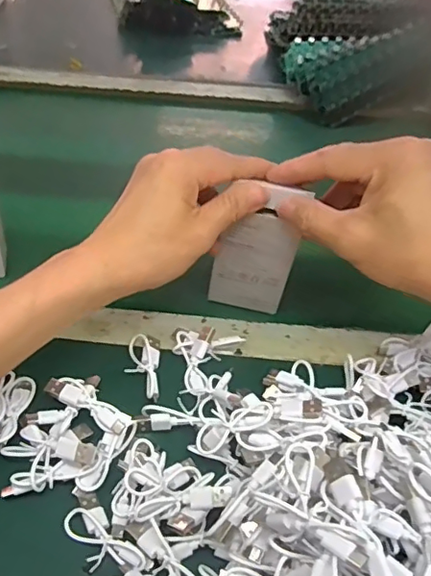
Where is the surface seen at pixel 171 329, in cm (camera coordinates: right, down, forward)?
(-3.7, 3.5, 44.4)

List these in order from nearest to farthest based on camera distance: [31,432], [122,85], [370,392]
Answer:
[31,432] < [370,392] < [122,85]

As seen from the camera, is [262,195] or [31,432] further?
[262,195]

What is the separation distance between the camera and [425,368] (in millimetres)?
433

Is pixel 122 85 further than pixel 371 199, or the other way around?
pixel 122 85

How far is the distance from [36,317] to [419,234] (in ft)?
0.761

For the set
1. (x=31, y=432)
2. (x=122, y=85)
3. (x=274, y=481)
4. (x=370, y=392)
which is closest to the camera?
(x=274, y=481)

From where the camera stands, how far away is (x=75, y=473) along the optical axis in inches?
12.92

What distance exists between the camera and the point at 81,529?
1.013 feet

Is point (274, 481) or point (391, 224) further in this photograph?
point (391, 224)

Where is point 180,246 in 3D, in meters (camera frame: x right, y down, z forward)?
(-0.024, -0.026, 0.372)

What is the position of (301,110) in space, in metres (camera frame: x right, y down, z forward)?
(0.109, -0.228, 0.776)

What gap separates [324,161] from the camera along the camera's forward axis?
0.393 meters

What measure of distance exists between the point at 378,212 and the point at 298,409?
5.12 inches

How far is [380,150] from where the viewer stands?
0.366 metres

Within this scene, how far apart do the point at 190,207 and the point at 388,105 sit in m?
0.514

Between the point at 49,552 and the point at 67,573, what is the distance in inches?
0.69

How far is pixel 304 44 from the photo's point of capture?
0.798 meters

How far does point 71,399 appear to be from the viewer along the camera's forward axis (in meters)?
0.351

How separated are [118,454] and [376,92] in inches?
24.77

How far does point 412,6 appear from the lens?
2.833ft

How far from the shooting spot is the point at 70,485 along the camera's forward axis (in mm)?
324

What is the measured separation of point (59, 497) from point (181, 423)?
96 mm
